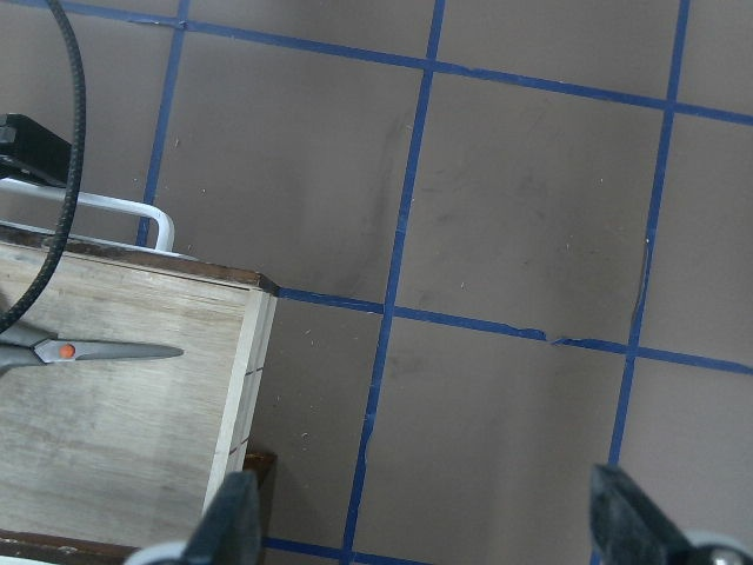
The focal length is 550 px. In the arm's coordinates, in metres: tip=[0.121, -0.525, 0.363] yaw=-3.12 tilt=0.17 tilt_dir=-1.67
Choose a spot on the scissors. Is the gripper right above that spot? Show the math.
Scissors: at (27, 346)
Where the gripper would land: (388, 369)
Error right in the picture ≈ -0.264 m
Error up in the picture ≈ 0.035 m
Picture right, in the arm's axes = (cos(yaw), sin(yaw)) = (cos(-3.12), sin(-3.12)) = (-1.000, -0.022)
Picture up, in the arm's axes = (-sin(yaw), cos(yaw)) = (0.022, -1.000)
Move = error right * picture right + error up * picture up = -0.264 * (-1.000, -0.022) + 0.035 * (0.022, -1.000) = (0.265, -0.029) m
Goal = tip + move = (0.121, -0.525) + (0.265, -0.029) = (0.386, -0.554) m
Distance to move = sqrt(0.265^2 + (-0.029)^2) = 0.267 m
Lined up (within 0.02 m)? 0.267 >= 0.02, so no
